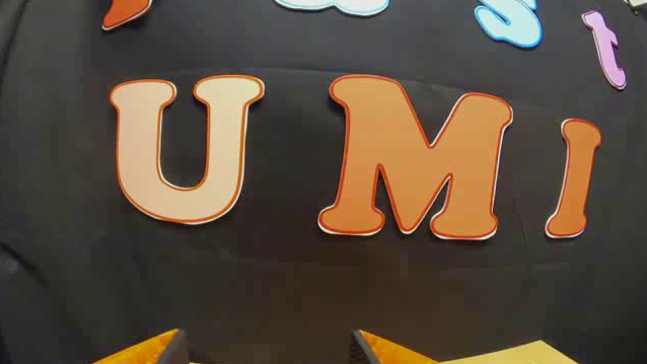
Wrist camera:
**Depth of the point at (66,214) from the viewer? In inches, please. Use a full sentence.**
The distance between the camera and the point at (66,214) comes out to 21.0 inches.

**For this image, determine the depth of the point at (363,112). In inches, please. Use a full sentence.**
The distance between the lens and the point at (363,112) is 21.5 inches.

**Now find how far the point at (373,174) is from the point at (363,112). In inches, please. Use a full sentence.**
The straight-line distance between the point at (363,112) and the point at (373,174) is 4.9 inches.

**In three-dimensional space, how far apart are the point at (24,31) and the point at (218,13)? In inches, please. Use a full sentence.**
Between the point at (24,31) and the point at (218,13), the distance is 19.4 inches.

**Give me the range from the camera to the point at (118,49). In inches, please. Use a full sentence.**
The z-distance from the camera to the point at (118,49) is 22.1 inches.

